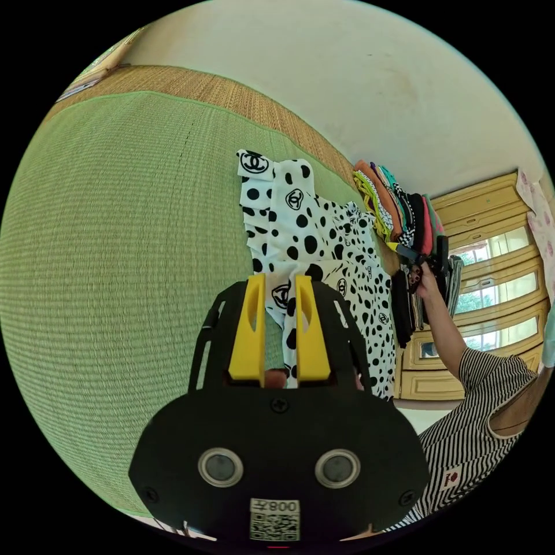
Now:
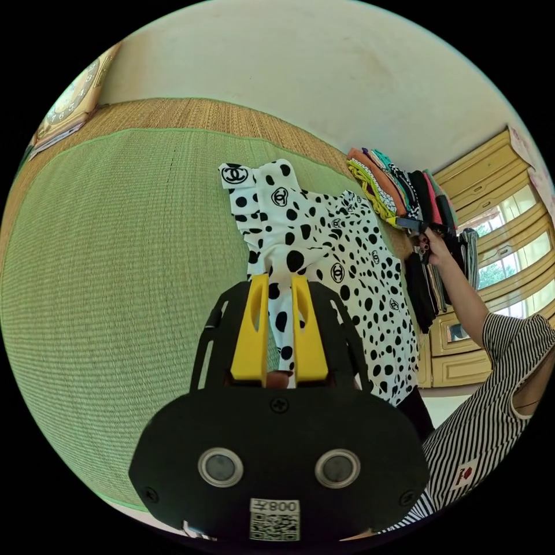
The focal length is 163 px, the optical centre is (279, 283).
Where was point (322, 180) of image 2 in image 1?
[331, 186]
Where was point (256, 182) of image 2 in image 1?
[275, 178]
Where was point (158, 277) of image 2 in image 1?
[158, 267]
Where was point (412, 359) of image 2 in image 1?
[390, 371]
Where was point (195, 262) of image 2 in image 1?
[204, 255]
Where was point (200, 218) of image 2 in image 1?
[213, 204]
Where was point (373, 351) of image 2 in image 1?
hidden
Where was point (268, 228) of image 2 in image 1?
moved
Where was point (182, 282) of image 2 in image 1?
[188, 277]
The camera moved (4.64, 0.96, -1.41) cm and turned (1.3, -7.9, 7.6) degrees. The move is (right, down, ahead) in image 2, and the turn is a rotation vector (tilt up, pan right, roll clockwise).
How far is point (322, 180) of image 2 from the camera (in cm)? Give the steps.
Same point in image 1: (331, 186)
Lens distortion: too large to triangulate
Estimated depth ~ 42.3 cm
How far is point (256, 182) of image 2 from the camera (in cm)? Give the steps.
Same point in image 1: (275, 178)
Lens distortion: too large to triangulate
Estimated depth ~ 24.8 cm
